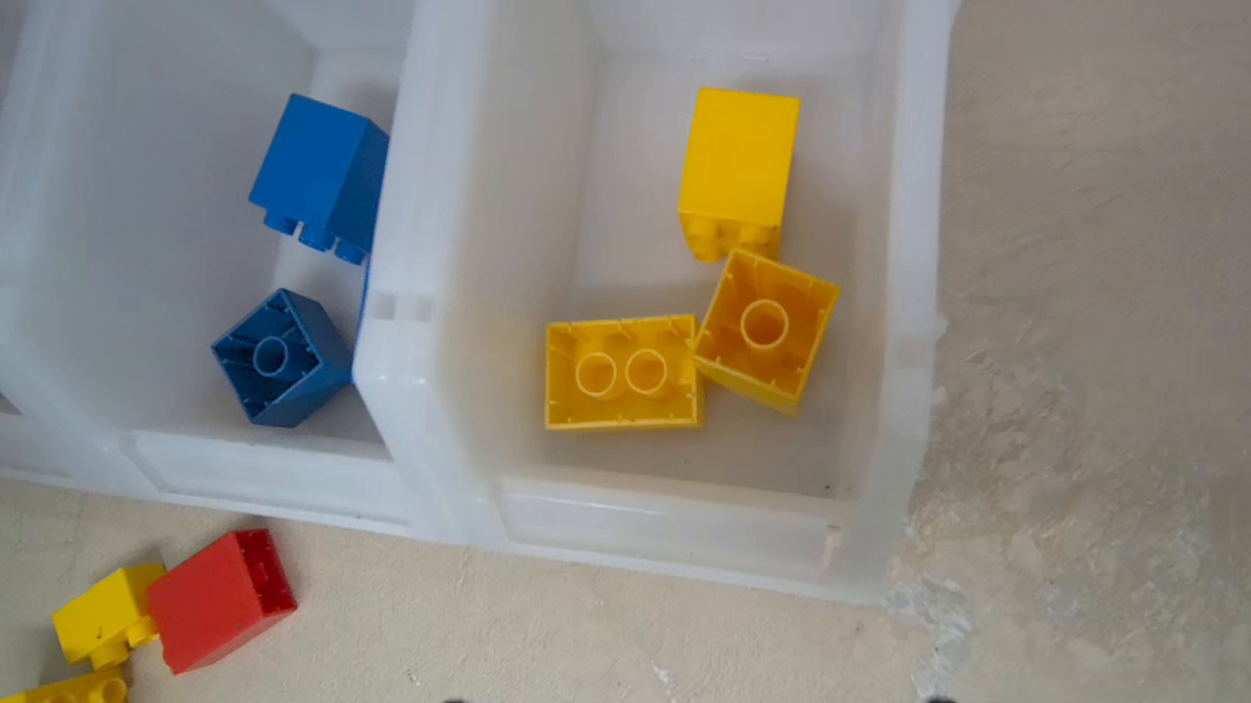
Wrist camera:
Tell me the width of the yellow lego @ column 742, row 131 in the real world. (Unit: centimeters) Roughly 3cm.
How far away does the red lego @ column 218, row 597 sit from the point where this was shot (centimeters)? Roughly 21cm.
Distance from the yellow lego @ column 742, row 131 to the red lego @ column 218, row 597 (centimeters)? Roughly 23cm.
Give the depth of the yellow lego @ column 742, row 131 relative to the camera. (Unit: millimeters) Roughly 189mm.
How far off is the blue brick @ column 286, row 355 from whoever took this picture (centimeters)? Roughly 21cm.
